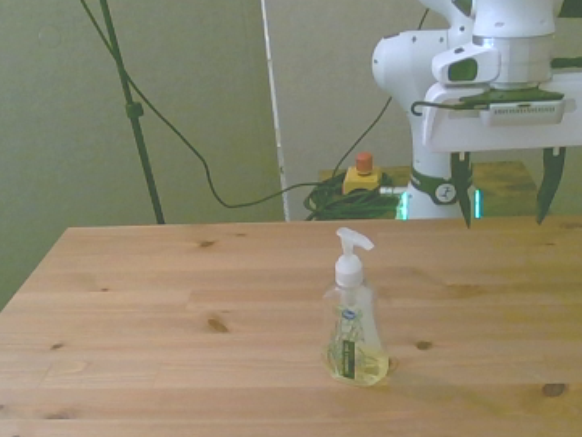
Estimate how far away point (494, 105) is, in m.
0.70
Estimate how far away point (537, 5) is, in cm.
62.9
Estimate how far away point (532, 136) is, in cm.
70.9
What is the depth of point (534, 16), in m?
0.63
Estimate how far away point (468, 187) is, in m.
0.75
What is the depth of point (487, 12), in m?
0.65
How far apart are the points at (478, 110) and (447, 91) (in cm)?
4.5
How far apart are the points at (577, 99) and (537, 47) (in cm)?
8.5
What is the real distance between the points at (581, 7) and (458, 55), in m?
0.16
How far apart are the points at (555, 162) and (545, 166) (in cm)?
1.2
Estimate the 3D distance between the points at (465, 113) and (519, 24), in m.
0.11
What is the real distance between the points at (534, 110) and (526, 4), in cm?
11.7
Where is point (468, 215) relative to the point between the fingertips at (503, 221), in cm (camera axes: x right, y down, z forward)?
-4.6, -0.7, -1.5
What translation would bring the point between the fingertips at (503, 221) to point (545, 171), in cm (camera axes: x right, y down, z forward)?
3.8, -5.5, -4.2
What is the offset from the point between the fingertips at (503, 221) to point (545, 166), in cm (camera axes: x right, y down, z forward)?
3.7, -6.0, -4.5
